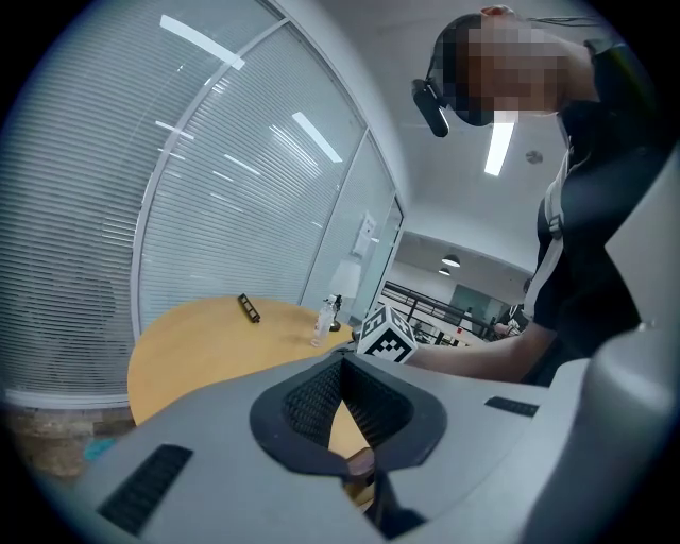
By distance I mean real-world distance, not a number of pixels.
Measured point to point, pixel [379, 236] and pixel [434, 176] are 175 cm apart.
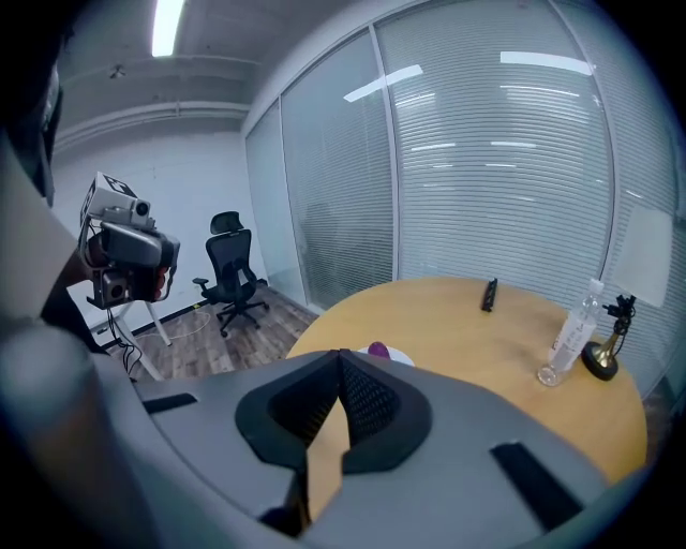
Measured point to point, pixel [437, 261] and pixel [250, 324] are 189 cm apart.
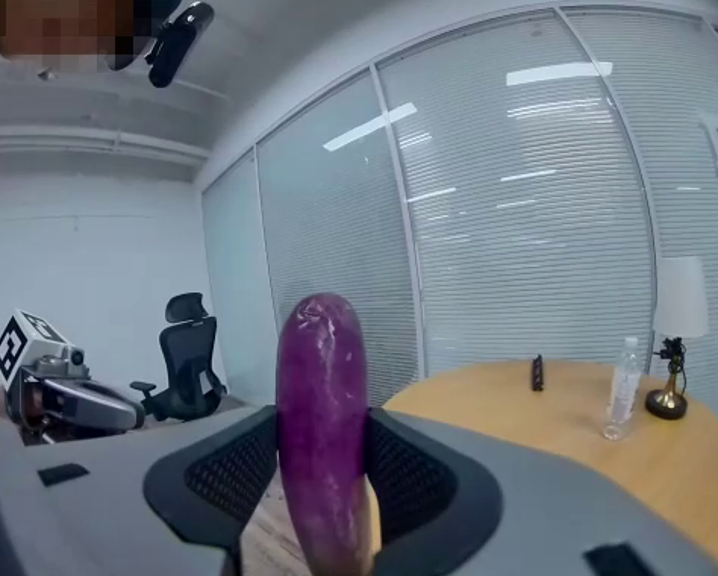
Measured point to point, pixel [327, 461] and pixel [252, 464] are 3 cm apart.
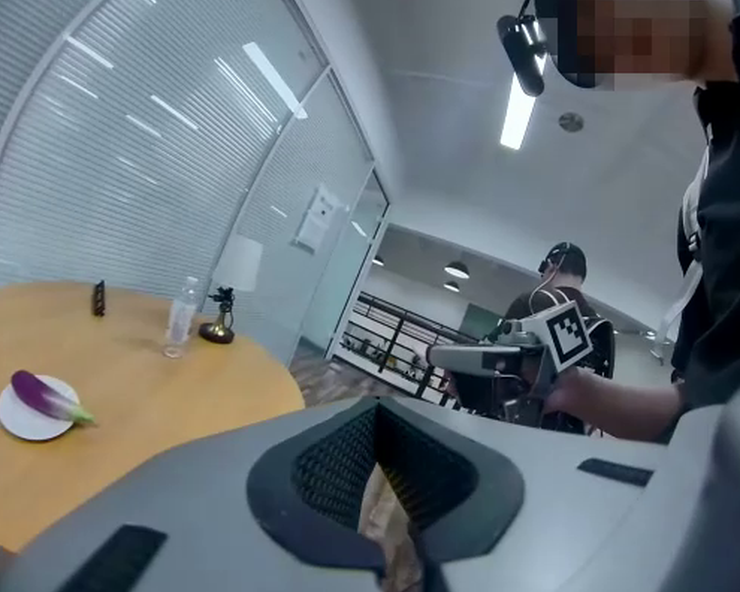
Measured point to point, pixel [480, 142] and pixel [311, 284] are 241 cm apart.
